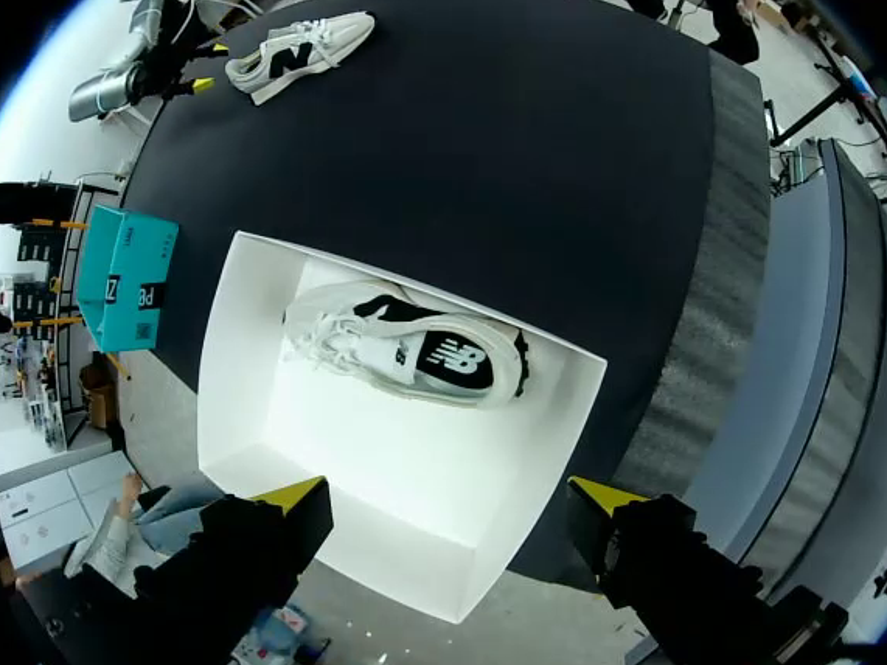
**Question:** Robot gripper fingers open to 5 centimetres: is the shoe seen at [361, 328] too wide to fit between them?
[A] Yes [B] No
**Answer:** A

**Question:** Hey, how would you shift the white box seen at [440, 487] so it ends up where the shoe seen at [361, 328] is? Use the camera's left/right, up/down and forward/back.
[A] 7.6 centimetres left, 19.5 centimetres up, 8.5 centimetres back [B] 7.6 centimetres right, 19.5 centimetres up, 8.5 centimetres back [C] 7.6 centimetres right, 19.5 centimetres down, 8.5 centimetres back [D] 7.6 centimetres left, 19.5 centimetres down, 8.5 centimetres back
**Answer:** A

